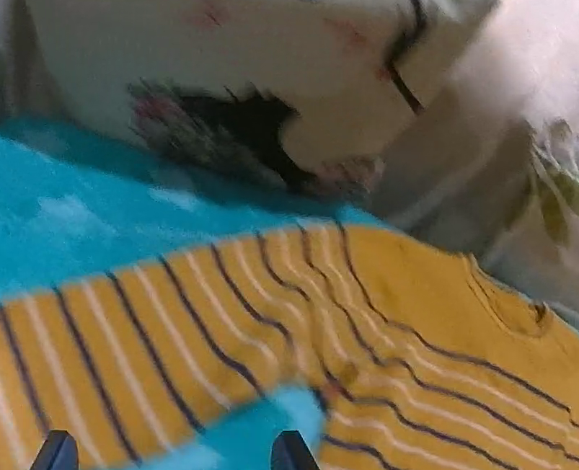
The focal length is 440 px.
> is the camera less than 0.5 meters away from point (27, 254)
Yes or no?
yes
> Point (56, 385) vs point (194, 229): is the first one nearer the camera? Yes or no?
yes
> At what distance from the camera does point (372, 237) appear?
0.420 meters
